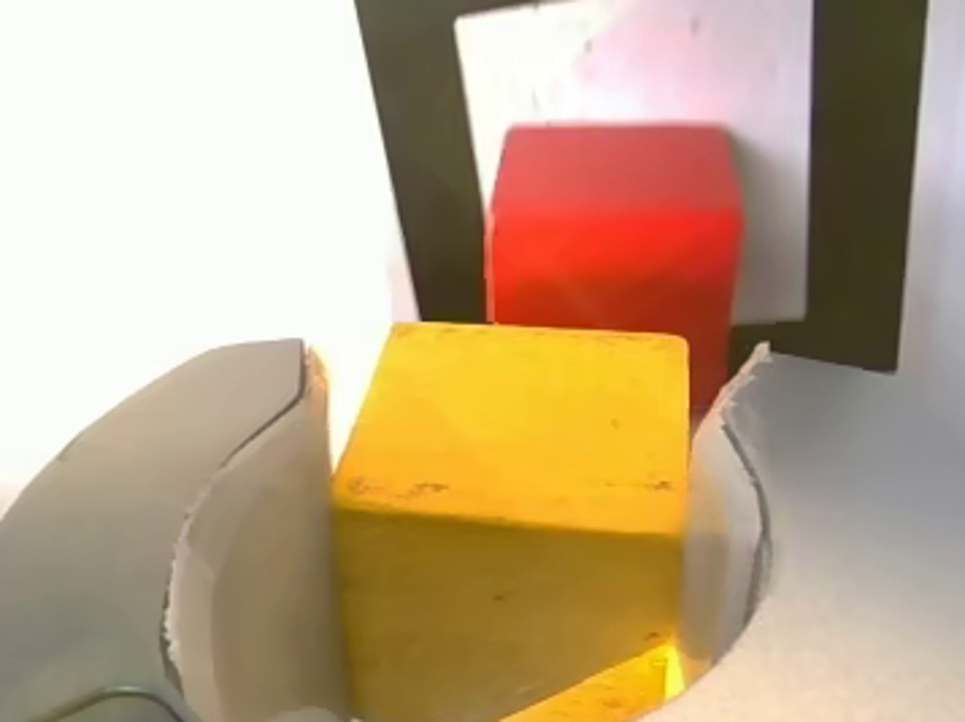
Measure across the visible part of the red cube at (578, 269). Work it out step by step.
Physical size ≈ 3.8 cm
Edges: (487, 269), (739, 269)
Size in the image = 739 − 487 = 252 px
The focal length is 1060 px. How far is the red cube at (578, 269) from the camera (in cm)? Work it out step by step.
Depth = focal length × physical size / size in the image = 1060 × 3.8 / 252 = 16.0 cm
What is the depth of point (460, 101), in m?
0.202
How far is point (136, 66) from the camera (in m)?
0.211
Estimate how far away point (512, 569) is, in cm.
11.7
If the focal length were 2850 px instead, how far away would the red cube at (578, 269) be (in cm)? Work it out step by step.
Depth = focal length × physical size / size in the image = 2850 × 3.8 / 252 = 43.0 cm
